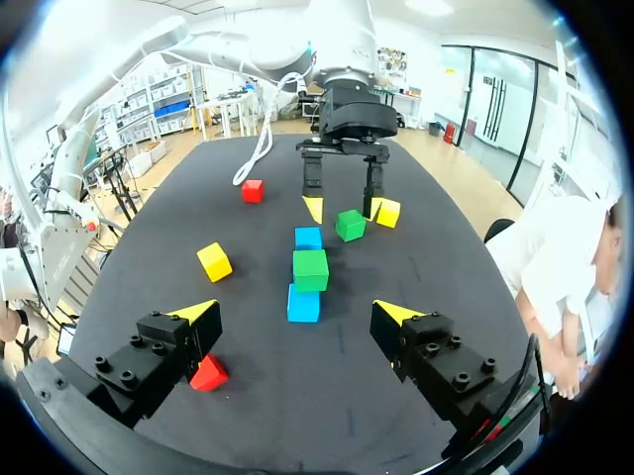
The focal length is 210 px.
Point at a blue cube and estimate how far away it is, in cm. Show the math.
Position in the image: (302, 309)
Edge pixels: (287, 303), (319, 303)
Span in the image = 319 - 287 = 32 px
Physical span ≈ 3.0 cm
Distance from the camera = focal length × physical span / span in the image = 210 × 3.0 / 32 = 19.7 cm
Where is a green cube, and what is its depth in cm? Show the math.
Position in the image: (309, 262)
Edge pixels: (311, 250), (311, 291)
Span in the image = 291 - 250 = 41 px
Physical span ≈ 3.8 cm
Distance from the camera = focal length × physical span / span in the image = 210 × 3.8 / 41 = 19.5 cm
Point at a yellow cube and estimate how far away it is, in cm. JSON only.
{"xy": [212, 256], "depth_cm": 22.6}
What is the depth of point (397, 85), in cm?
336.9
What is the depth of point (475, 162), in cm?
268.6
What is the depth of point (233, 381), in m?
0.15
